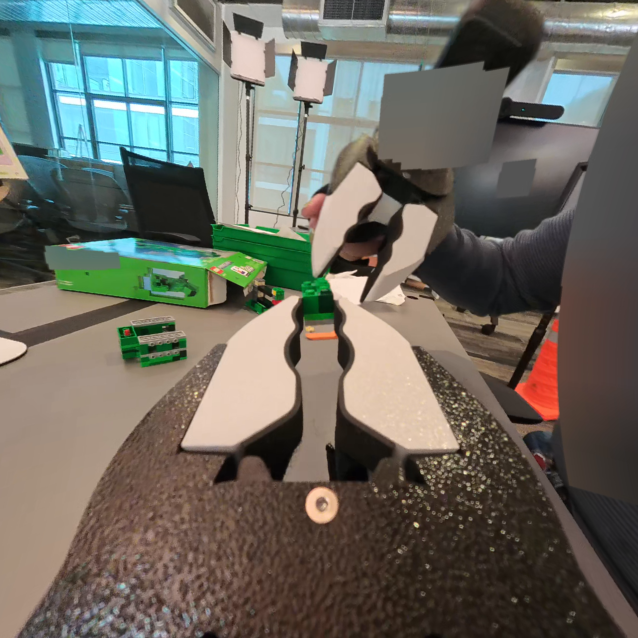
**Question:** How far is the green brick assembly located at 317,298 from me, looking through this camera, in metres?
**Answer:** 0.13

**Question:** How far is the orange cone located at 542,379 from me, looking through this camera, in metres?
**Answer:** 1.51

**Question:** How far is the small orange plate located at 321,335 from me, looking through this camera, in metres?
**Answer:** 0.45

**Question:** How far is the grey table located at 86,414 from me, looking through this camera, in metres?
**Answer:** 0.24

